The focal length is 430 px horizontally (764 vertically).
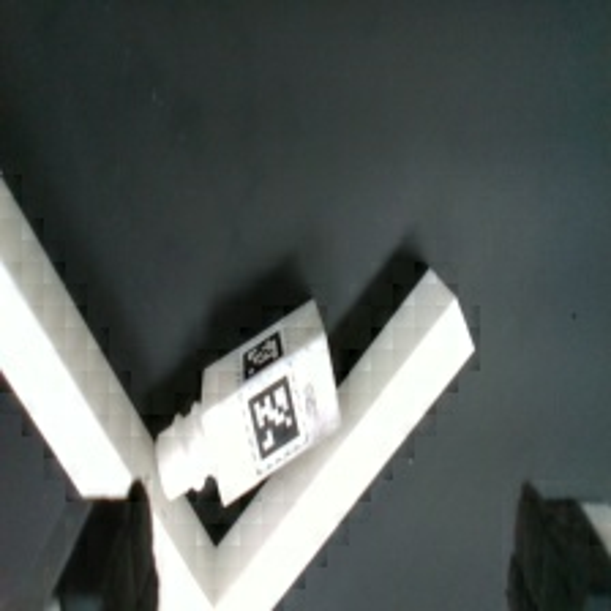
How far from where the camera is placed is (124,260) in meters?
0.212

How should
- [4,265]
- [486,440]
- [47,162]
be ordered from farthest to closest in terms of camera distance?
[486,440] → [47,162] → [4,265]

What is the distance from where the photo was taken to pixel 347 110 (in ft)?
0.718

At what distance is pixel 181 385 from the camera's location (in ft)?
0.750

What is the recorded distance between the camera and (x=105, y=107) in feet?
0.653

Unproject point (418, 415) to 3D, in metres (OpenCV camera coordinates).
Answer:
(0.056, 0.034, 0.223)

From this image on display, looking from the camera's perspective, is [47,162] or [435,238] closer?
[47,162]

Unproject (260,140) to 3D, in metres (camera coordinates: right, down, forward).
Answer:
(-0.025, -0.045, 0.214)

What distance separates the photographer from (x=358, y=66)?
0.708ft

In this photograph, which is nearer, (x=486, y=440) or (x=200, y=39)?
(x=200, y=39)

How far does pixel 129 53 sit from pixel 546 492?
11.31 inches

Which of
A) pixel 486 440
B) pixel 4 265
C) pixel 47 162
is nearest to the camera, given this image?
pixel 4 265

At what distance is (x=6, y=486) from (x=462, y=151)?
0.257m

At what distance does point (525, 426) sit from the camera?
273mm

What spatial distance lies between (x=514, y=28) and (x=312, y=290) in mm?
131

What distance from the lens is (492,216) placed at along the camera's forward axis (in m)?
0.243

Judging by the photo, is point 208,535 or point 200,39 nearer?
point 200,39

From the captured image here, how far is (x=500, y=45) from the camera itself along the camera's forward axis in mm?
226

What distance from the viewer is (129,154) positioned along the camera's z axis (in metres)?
0.204

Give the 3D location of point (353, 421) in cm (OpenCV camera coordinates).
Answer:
(2.2, 3.5, 22.2)

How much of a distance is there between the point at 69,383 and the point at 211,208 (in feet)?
0.253

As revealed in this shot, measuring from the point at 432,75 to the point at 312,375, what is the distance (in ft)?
0.351
